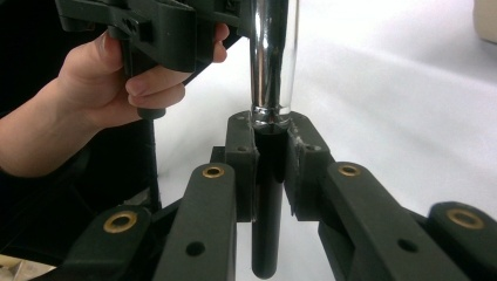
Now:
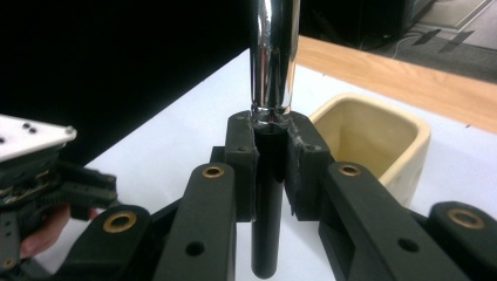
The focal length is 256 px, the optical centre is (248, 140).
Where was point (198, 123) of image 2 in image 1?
[301, 18]
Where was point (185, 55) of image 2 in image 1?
out of view
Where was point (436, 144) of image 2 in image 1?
out of view
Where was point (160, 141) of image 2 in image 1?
hidden
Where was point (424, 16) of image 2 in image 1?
out of view
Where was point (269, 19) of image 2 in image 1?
moved
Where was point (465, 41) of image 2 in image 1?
out of view
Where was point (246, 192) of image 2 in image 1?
on the gripper
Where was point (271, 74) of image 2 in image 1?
moved
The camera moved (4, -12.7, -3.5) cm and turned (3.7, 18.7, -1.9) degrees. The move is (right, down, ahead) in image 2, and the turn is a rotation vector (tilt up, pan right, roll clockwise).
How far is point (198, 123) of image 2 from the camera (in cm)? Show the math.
Same point in image 1: (301, 18)
Lens distortion: small
Without the rotation = (301, 18) rotated by (-3.7, -18.7, 1.9) degrees = (220, 40)
Shift in y = 40 − 123 = -83 px
Pixels from centre = 40 − 140 = -100 px
Depth = (focal length × move down − pixels from centre × move ahead) ÷ shift = (256 × (-12.7) − (-100) × (-3.5)) ÷ (-83) = (-3251.2 − 350) ÷ (-83) = -3601.2 ÷ (-83) = 43.4 cm
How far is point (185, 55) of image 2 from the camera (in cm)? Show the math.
Same point in image 1: out of view, so can't triangulate
Depth by eye ≈ 64.9 cm
